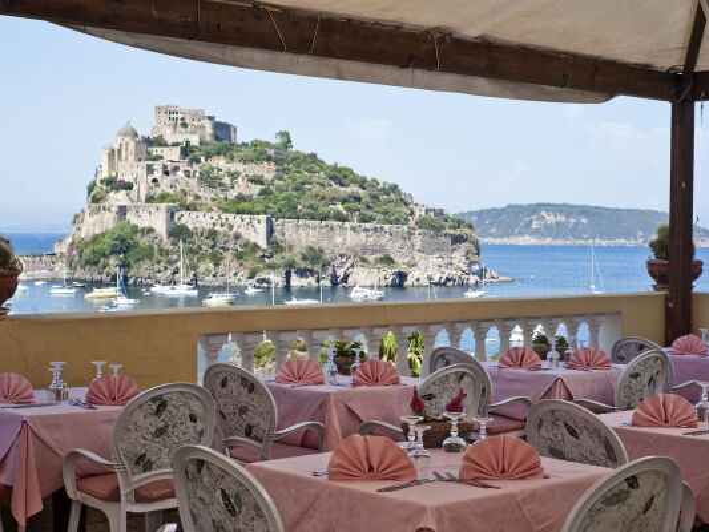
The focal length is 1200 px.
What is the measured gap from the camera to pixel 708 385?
4872 mm

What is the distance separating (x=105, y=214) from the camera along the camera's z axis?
47.9 metres

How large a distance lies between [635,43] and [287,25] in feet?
9.45

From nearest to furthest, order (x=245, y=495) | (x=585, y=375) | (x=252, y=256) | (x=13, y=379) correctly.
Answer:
1. (x=245, y=495)
2. (x=13, y=379)
3. (x=585, y=375)
4. (x=252, y=256)

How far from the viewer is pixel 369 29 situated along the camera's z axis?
7.19 meters

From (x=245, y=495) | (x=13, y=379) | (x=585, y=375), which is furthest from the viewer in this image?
(x=585, y=375)

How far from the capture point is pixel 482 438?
12.6ft

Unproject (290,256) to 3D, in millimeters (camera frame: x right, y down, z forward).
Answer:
(-2602, -407, 48826)

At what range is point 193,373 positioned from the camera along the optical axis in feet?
22.6

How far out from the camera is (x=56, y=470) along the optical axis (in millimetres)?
5030

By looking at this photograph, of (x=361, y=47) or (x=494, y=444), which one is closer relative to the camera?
(x=494, y=444)

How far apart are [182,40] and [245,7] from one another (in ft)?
1.28

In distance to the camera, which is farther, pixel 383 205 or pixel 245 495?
pixel 383 205

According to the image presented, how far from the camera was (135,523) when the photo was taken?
5.95m

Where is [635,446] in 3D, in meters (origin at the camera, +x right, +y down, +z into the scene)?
(1.10, 0.71, 4.70)

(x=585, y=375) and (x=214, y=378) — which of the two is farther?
(x=585, y=375)

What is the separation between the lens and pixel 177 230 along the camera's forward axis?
48.7 metres

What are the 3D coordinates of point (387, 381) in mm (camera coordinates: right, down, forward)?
(169, 585, 6089)

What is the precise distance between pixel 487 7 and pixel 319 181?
43614 millimetres

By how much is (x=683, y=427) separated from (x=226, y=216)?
45.0 meters

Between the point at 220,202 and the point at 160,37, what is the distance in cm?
4118

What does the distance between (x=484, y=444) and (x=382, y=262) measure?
46.5 metres

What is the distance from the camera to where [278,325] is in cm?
727
